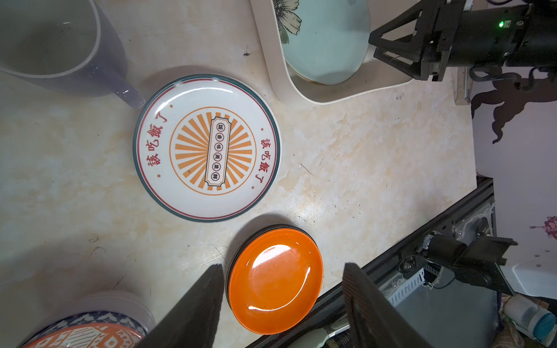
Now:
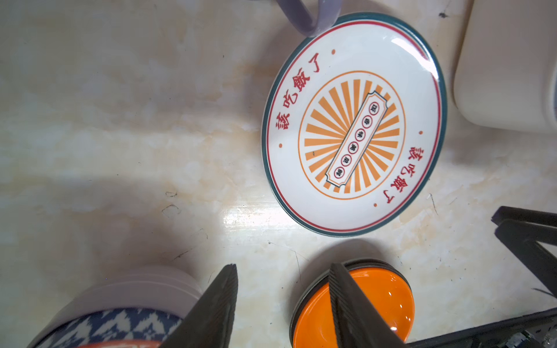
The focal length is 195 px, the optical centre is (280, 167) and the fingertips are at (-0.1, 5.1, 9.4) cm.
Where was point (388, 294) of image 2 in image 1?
[294, 246]
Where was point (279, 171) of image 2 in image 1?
[165, 193]
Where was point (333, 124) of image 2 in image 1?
[195, 148]
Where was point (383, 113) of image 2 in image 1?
[229, 127]
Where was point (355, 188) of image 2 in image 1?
[233, 182]
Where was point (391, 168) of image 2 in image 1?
[254, 158]
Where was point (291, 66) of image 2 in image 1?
[141, 126]
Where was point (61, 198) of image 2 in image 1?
[4, 275]
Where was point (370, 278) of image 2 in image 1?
[271, 239]
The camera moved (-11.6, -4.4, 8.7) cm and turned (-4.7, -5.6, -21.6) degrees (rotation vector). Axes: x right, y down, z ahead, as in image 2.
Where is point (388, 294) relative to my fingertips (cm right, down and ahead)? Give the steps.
In image 1: (294, 246)
Lens distortion: small
Without the rotation = (294, 246) rotated by (4.7, 5.6, 21.6) degrees = (286, 232)
Disparity in x = 286 - 388 = -102 px
Pixels from centre = 286 - 280 = 6 px
Depth = (focal length × move right - pixels from centre × move ahead) / disparity = (195 × (-11.6) - 6 × 8.7) / (-102) = (-2262 - 52.2) / (-102) = -2314.2 / (-102) = 22.7 cm
Right of the camera ≈ 12.6 cm
Down from the camera ≈ 14.0 cm
Offset = (right, down, depth) - fingertips = (12.6, 14.0, 22.7) - (-0.1, 5.1, 9.4) = (12.7, 8.9, 13.3) cm
If I closed now, would that point be between the fingertips? no
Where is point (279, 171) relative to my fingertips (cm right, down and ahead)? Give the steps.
In image 1: (165, 193)
Lens distortion: small
Without the rotation = (165, 193) rotated by (4.7, 5.6, 21.6) degrees = (190, 138)
Disparity in x = 190 - 279 = -89 px
Pixels from centre = 190 - 280 = -90 px
Depth = (focal length × move right - pixels from centre × move ahead) / disparity = (195 × (-11.6) - (-90) × 8.7) / (-89) = (-2262 - (-783)) / (-89) = -1479 / (-89) = 16.6 cm
Right of the camera = (x - centre x) × depth / focal length = (279 - 280) × 16.6 / 195 = -0.1 cm
Down from the camera = (y - centre y) × depth / focal length = (171 - 167) × 16.6 / 195 = 0.3 cm
Offset = (right, down, depth) - fingertips = (-0.1, 0.3, 16.6) - (-0.1, 5.1, 9.4) = (0.0, -4.8, 7.2) cm
If I closed now, would that point be between the fingertips? no
